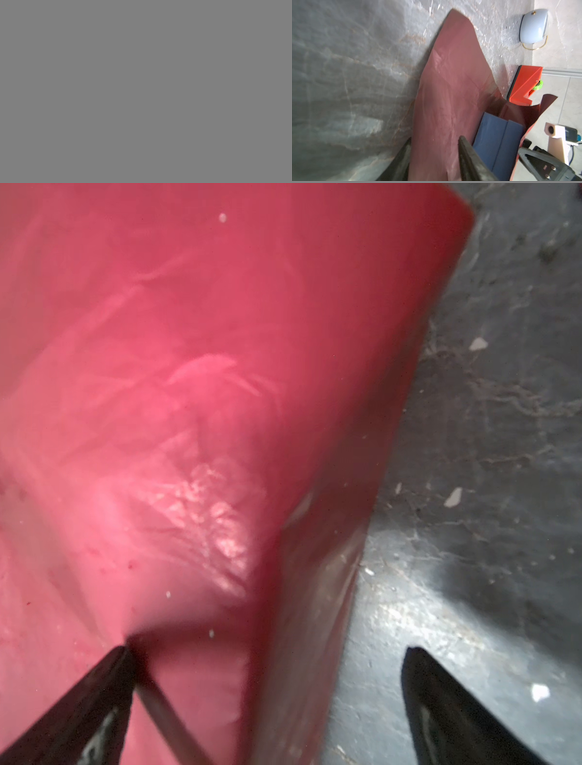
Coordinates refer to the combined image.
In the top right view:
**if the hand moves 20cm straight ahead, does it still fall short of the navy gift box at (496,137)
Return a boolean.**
False

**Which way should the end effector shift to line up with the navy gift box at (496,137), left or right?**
right

